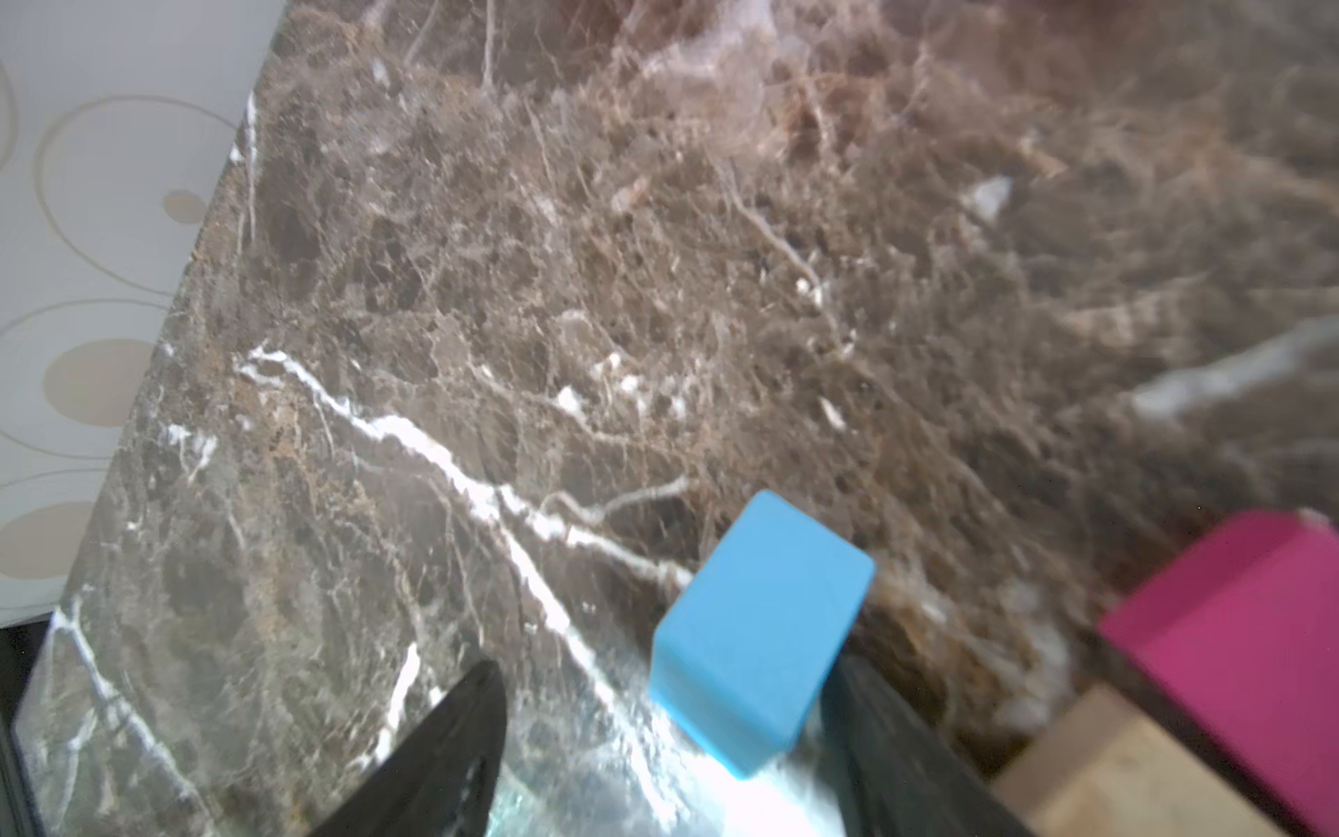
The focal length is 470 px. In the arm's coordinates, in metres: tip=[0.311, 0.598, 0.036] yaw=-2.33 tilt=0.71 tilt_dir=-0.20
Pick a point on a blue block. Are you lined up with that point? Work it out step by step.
Blue block: pixel (761, 631)
Going straight down, the gripper lands at: (670, 682)
Error right in the picture ≈ 0.018 m
Error up in the picture ≈ 0.012 m
Picture right, in the arm's axes = (cos(yaw), sin(yaw)) = (cos(-2.33), sin(-2.33)) = (-0.688, -0.725)
Picture up, in the arm's axes = (-sin(yaw), cos(yaw)) = (0.725, -0.688)
Move = error right × picture right + error up × picture up = 0.018 × (-0.688, -0.725) + 0.012 × (0.725, -0.688) = (-0.004, -0.021) m
New position = tip + move = (0.311, 0.598) + (-0.004, -0.021) = (0.307, 0.577) m
Distance to move = √((-0.004)² + (-0.021)²) = 0.021 m
Lined up (within 0.02 m)? 0.021 ≥ 0.02, so no
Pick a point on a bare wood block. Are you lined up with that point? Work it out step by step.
Bare wood block: pixel (1130, 775)
Going straight down, the gripper lands at: (670, 682)
Error right in the picture ≈ 0.072 m
Error up in the picture ≈ 0.000 m
Picture right, in the arm's axes = (cos(yaw), sin(yaw)) = (cos(-2.33), sin(-2.33)) = (-0.688, -0.725)
Picture up, in the arm's axes = (-sin(yaw), cos(yaw)) = (0.725, -0.688)
Move = error right × picture right + error up × picture up = 0.072 × (-0.688, -0.725) + 0.000 × (0.725, -0.688) = (-0.050, -0.052) m
New position = tip + move = (0.311, 0.598) + (-0.050, -0.052) = (0.261, 0.546) m
Distance to move = √((-0.050)² + (-0.052)²) = 0.072 m
Lined up (within 0.02 m)? 0.072 ≥ 0.02, so no
